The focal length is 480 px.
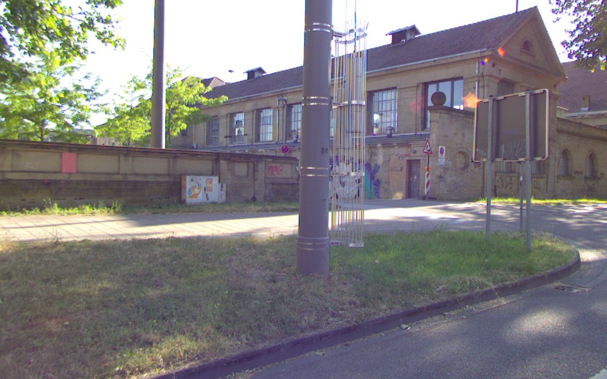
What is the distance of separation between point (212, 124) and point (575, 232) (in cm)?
4172

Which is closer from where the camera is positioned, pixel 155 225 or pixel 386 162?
pixel 155 225

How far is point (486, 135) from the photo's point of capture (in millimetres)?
9770

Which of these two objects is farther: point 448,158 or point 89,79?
point 448,158

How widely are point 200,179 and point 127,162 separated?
2.23m

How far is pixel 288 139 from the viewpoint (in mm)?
39496

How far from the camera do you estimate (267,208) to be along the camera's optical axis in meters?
13.7

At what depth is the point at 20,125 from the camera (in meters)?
21.9

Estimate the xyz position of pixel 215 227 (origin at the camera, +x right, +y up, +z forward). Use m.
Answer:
(-1.85, -0.77, 10.11)

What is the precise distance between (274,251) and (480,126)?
5073mm

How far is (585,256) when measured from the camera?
929 cm

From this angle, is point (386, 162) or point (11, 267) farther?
point (386, 162)

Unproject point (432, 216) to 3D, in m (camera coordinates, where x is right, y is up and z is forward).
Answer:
(3.75, -0.76, 14.11)

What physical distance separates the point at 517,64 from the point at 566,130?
8.29 m

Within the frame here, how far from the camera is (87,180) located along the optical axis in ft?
42.1

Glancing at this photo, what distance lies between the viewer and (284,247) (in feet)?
26.5

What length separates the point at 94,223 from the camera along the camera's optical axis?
995 centimetres

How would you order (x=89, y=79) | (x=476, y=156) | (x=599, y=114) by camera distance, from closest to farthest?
(x=476, y=156)
(x=89, y=79)
(x=599, y=114)

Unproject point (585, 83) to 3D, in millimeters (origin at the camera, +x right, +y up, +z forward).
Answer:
(31246, 11293, 53776)

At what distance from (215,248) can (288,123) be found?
32.5m

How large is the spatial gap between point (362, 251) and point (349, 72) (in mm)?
2767

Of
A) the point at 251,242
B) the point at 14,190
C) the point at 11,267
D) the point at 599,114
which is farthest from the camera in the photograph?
the point at 599,114

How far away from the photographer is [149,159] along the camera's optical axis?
14.1 m
